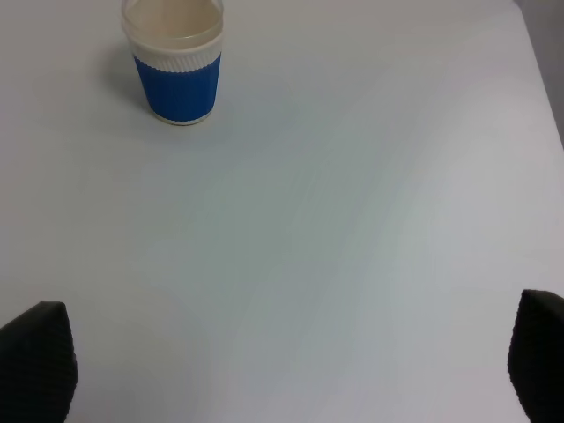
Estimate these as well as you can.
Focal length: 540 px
The gripper should point straight at the blue-sleeved white cup. How far must it move in each in-plane direction in inches?
=> 2.3 inches to the left and 0.8 inches up.
how far forward must the claw go to be level with the blue-sleeved white cup
Measure in inches.
=> The blue-sleeved white cup is 9.6 inches ahead.
